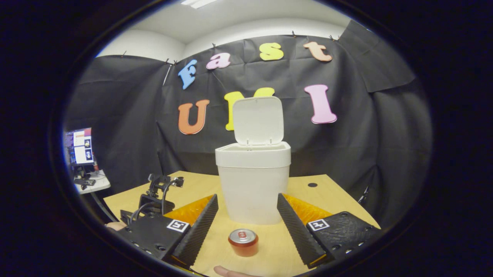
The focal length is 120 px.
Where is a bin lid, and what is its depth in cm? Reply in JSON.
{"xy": [257, 110], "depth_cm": 45.2}
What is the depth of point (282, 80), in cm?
71.2
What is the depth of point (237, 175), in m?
0.306
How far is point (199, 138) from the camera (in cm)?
88.1
